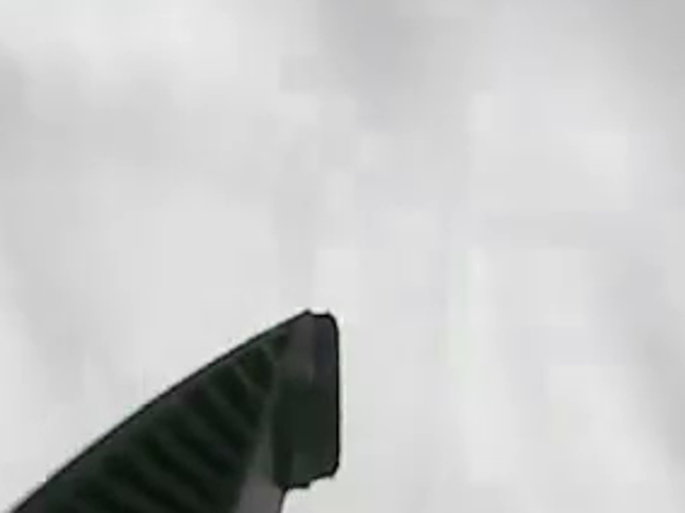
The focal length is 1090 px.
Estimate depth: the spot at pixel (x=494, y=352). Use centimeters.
17.5 cm

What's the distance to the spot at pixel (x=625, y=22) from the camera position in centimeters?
15.3 cm

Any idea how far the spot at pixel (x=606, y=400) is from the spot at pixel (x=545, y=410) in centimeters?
1.0 cm

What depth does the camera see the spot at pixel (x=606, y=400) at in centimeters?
17.4 cm

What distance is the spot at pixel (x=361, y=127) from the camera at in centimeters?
16.6 cm

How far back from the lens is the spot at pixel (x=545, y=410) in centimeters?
17.6 cm

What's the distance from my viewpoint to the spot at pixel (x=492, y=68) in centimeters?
15.9 cm

